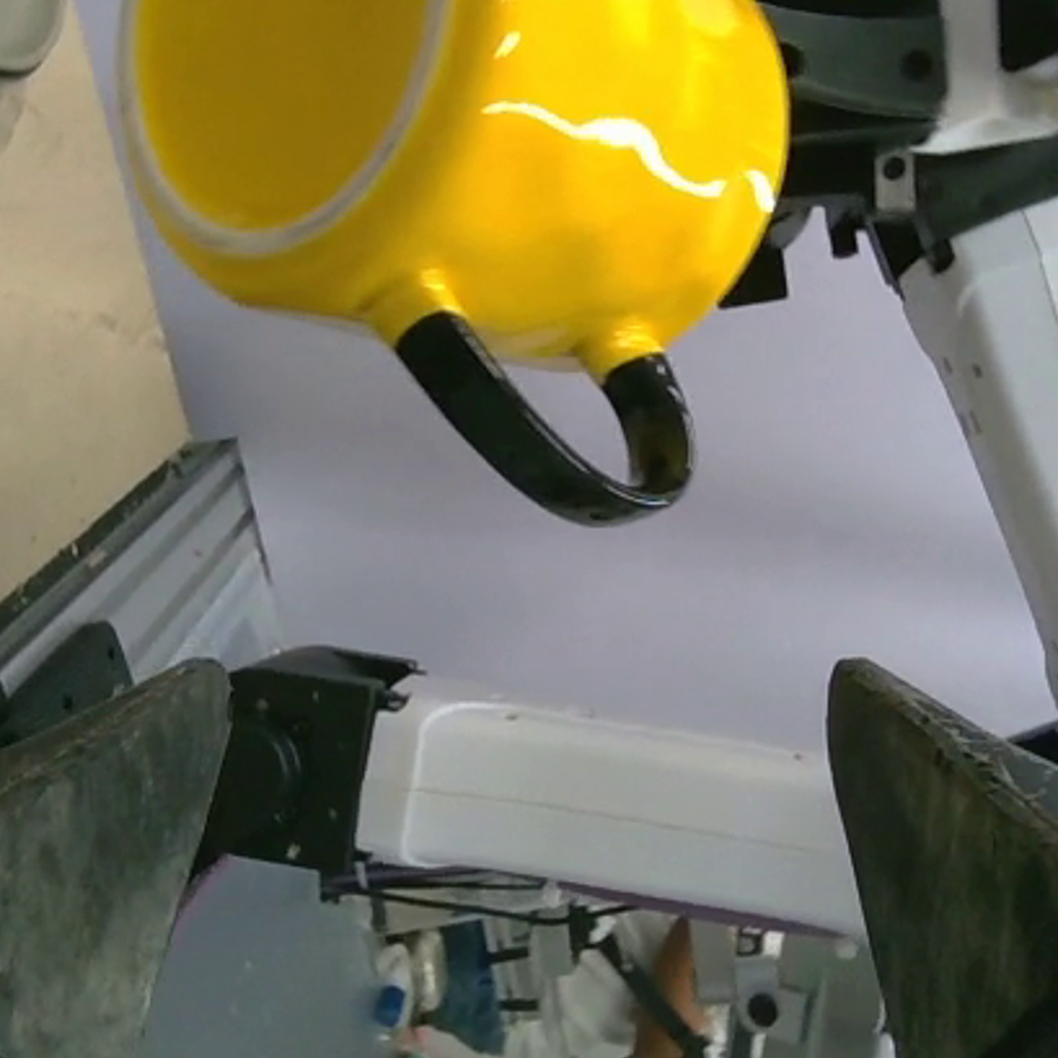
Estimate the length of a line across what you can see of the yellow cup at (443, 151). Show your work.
Physical size ≈ 11.0 cm
Opposite edges: (122, 51), (752, 248)
Size in the image = √((752 - 122)² + (248 - 51)²) = 660 px
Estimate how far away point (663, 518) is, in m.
0.634
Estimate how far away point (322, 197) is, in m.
0.140
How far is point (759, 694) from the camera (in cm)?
67.5
